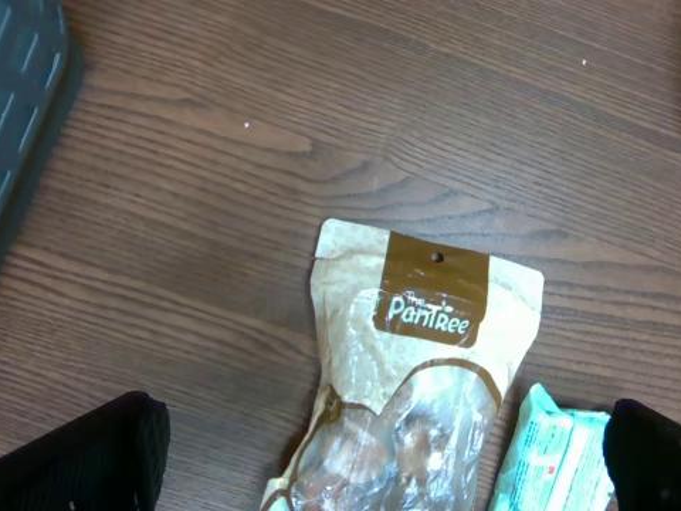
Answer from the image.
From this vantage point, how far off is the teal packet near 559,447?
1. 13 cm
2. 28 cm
2. 28 cm
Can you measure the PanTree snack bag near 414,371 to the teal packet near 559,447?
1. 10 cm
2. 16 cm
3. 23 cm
1. 10 cm
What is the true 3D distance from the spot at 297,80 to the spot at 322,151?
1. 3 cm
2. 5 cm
2. 5 cm
